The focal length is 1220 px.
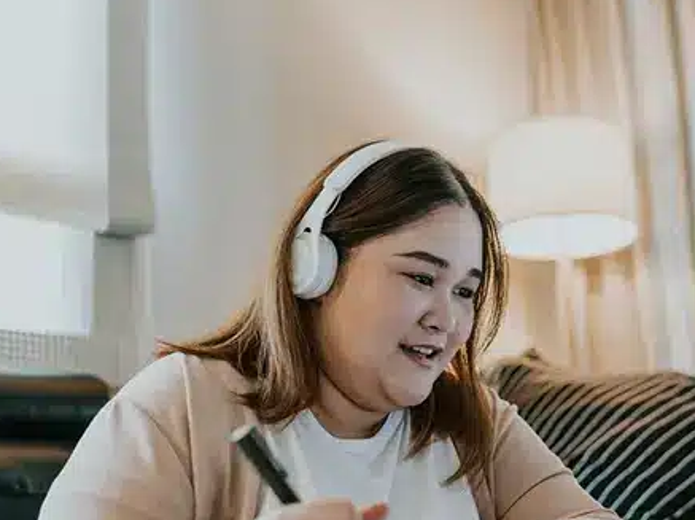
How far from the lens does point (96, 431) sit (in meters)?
0.99

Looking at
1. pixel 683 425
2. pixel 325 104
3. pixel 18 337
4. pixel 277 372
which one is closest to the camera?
pixel 277 372

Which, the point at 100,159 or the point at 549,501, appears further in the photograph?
the point at 100,159

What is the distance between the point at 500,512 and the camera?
1223 mm

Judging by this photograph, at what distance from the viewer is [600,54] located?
3200mm

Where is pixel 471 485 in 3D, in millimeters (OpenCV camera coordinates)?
(125, 228, 1218)

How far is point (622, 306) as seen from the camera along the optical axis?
3.05m

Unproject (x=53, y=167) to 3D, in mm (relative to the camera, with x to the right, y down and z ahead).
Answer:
(-579, -181, 2449)

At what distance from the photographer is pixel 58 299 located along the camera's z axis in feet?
8.17

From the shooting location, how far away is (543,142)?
109 inches

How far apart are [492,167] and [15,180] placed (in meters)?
1.12

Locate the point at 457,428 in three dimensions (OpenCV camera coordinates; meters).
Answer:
(0.11, 0.17, 1.23)

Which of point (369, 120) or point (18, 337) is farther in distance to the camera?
point (369, 120)

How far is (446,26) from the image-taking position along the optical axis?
330 centimetres

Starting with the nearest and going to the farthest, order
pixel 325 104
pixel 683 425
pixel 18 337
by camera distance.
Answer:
1. pixel 683 425
2. pixel 18 337
3. pixel 325 104

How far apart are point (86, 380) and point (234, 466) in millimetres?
1165

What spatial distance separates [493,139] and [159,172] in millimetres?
859

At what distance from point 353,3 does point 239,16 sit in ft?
1.27

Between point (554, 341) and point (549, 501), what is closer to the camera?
point (549, 501)

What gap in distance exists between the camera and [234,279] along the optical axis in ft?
8.79

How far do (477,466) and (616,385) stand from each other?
3.34 ft

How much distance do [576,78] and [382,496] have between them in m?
2.32

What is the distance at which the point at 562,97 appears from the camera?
3.28 metres
